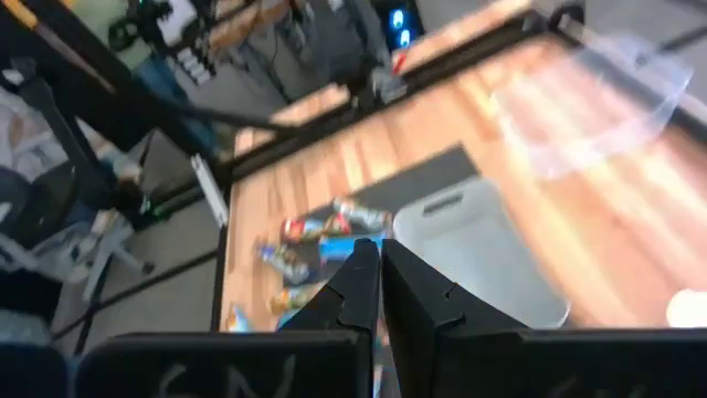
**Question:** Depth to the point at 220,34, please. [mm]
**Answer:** 1600

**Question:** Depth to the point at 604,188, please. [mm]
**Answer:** 462

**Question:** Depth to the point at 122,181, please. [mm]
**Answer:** 804

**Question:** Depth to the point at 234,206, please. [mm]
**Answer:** 777

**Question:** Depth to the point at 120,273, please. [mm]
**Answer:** 2217

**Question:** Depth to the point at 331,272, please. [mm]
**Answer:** 567

